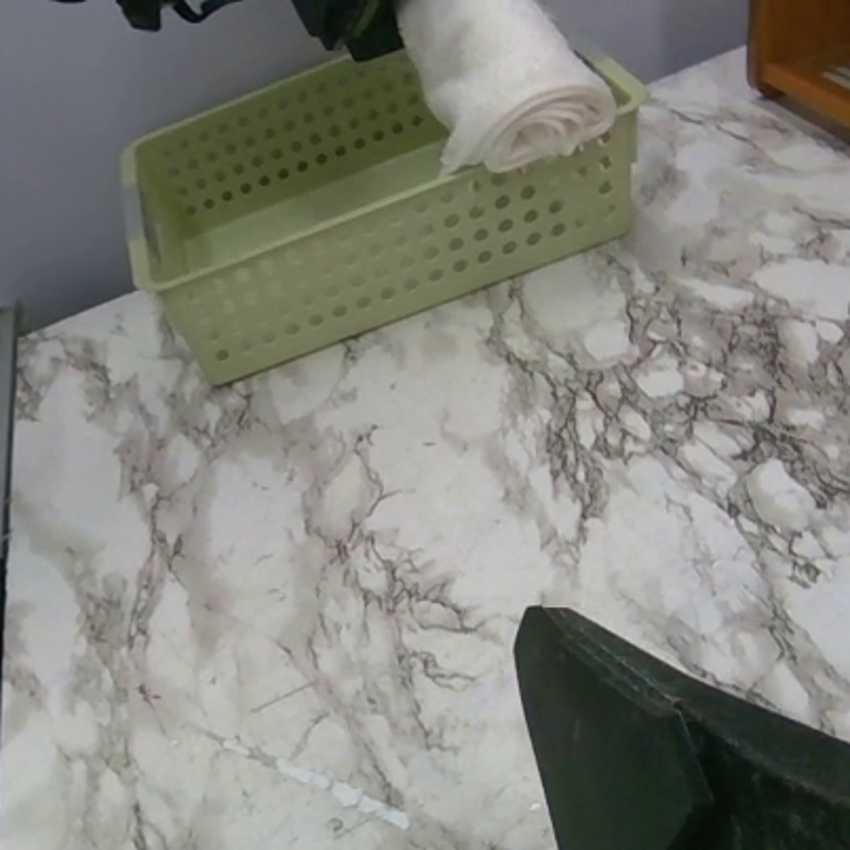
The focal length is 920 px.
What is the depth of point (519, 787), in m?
0.336
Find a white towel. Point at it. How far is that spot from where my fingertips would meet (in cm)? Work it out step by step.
Where the fingertips would meet: pixel (249, 625), depth ≈ 14.9 cm
White towel: pixel (517, 95), depth ≈ 43.8 cm
Forward = object depth − fingertip depth = 43.8 − 14.9 = 28.9 cm
Right of the fingertips ≈ 11.6 cm
Down from the fingertips ≈ -21.9 cm
Straight-line distance = √(forward² + right² + down²) = √(28.9² + 11.6² + (-21.9)²) = 38.1 cm
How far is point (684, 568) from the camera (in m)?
0.375
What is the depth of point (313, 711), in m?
0.386
